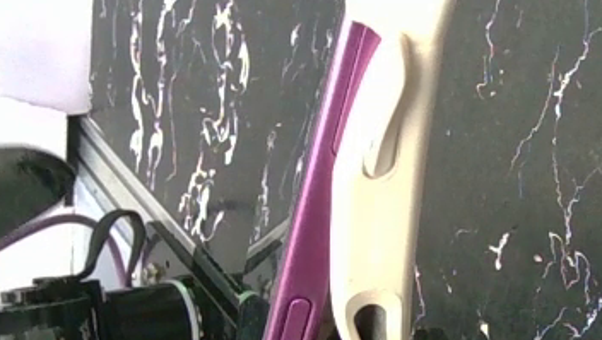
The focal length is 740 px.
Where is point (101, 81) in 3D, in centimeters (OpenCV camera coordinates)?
(-16.5, -7.3, 68.4)

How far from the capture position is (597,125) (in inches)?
9.45

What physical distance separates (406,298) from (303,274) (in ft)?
0.05

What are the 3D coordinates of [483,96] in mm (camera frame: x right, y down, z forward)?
(71, -29, 286)

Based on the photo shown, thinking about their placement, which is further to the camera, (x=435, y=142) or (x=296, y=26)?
(x=296, y=26)

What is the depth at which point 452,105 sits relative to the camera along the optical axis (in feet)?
0.99

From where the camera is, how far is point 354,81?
88 millimetres

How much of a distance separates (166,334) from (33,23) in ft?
1.09

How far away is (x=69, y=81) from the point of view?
731mm

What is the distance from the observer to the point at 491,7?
28.1 centimetres

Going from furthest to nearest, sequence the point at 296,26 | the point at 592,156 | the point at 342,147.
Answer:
the point at 296,26 → the point at 592,156 → the point at 342,147

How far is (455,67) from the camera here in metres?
0.30

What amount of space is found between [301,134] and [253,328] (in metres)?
0.14

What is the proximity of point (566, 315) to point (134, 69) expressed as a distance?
43.9 cm

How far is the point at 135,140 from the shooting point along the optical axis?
621 mm

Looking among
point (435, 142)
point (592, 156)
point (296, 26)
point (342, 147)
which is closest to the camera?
point (342, 147)

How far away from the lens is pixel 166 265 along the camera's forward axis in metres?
0.58

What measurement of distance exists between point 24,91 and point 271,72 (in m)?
0.37

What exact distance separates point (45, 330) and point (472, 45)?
301 millimetres

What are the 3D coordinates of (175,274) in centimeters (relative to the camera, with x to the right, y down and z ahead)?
(-9.0, 7.8, 56.4)

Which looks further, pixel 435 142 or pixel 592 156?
pixel 435 142

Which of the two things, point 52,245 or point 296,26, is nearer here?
point 296,26

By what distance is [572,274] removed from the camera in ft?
0.82
